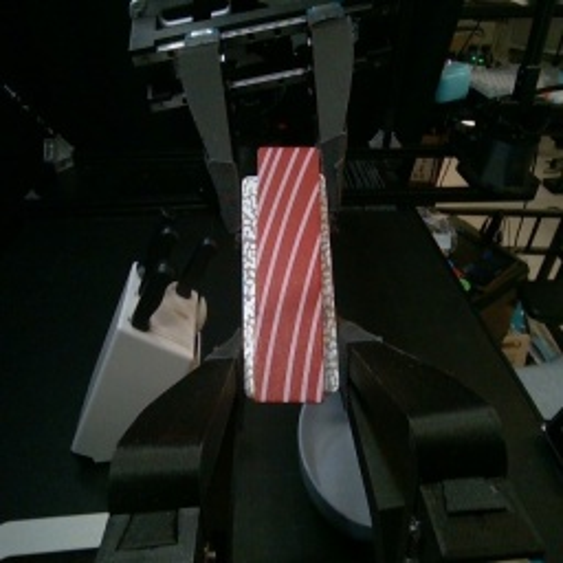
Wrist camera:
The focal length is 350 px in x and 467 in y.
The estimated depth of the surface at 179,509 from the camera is 6.9 cm.
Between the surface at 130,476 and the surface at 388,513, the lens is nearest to the surface at 130,476.
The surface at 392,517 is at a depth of 10.0 cm.
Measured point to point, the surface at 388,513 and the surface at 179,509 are 6.3 cm apart.
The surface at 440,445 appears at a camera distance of 7.2 cm.
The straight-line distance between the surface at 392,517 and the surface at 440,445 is 3.8 cm.
